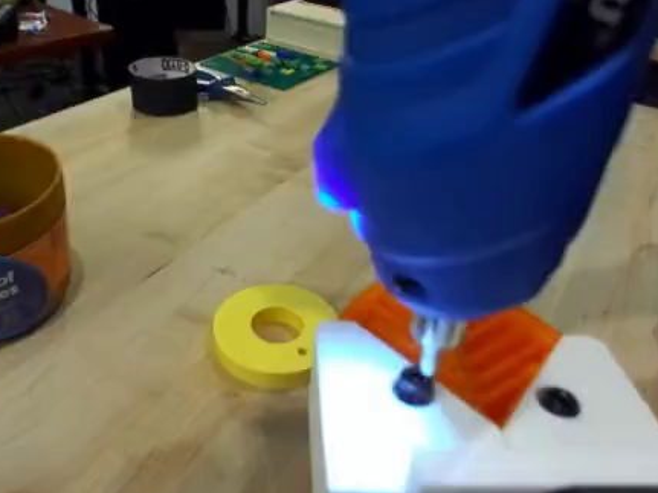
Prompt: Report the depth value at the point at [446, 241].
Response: Close to 4.0 inches.

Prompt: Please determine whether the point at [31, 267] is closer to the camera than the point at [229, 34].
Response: yes

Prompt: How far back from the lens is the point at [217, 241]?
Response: Around 19.2 inches.

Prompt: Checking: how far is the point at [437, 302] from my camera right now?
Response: It's 4.5 inches away.

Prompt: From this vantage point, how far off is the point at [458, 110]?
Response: Around 3.4 inches.

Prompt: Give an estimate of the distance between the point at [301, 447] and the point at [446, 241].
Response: approx 10.1 inches

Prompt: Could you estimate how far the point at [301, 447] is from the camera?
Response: It's about 12.9 inches away.

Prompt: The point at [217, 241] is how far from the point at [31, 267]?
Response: I get 6.7 inches.

